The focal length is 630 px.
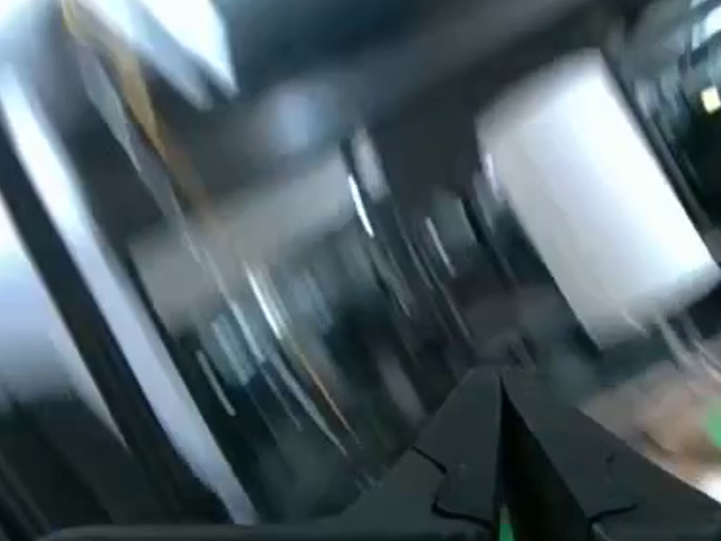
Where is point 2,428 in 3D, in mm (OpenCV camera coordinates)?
(-1593, 713, 2979)

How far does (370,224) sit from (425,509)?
3.630 meters

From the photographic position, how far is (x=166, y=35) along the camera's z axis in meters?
3.574

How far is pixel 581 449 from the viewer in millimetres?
69

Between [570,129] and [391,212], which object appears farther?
[391,212]

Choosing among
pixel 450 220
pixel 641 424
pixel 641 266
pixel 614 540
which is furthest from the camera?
pixel 450 220

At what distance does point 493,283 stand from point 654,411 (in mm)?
2388

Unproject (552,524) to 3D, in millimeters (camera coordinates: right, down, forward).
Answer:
(23, 30, 70)

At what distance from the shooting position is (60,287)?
810 mm

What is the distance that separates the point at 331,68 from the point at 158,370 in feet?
6.850

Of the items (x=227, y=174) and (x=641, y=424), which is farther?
(x=227, y=174)

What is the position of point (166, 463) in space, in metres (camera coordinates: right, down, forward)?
(-0.232, 0.234, 0.778)

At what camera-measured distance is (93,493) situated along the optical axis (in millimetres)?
3120

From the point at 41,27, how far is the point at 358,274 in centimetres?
214.9

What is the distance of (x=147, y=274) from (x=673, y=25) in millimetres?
3472

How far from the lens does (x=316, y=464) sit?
3.546 metres

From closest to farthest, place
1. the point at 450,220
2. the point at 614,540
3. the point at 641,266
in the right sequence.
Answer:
the point at 614,540
the point at 641,266
the point at 450,220

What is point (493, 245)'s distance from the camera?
323.6 cm

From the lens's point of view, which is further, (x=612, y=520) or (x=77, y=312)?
(x=77, y=312)

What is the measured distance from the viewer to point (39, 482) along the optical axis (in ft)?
9.559

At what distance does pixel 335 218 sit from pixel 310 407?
110.9 cm

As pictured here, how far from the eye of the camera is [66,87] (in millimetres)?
3810

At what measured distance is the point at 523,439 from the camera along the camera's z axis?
81 millimetres
